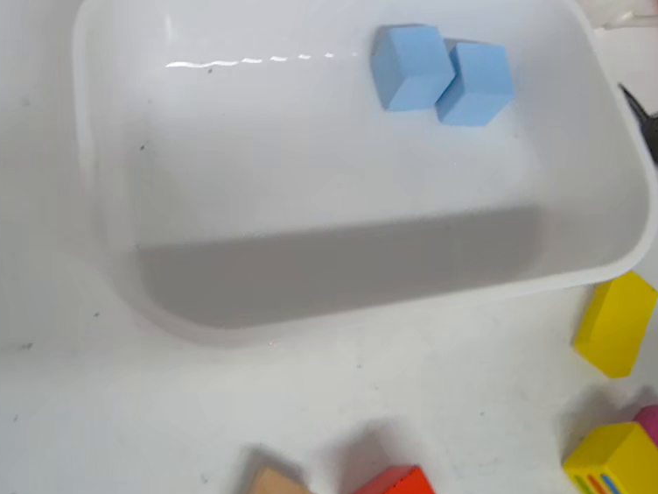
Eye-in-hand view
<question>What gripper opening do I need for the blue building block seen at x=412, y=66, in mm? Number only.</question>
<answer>41</answer>
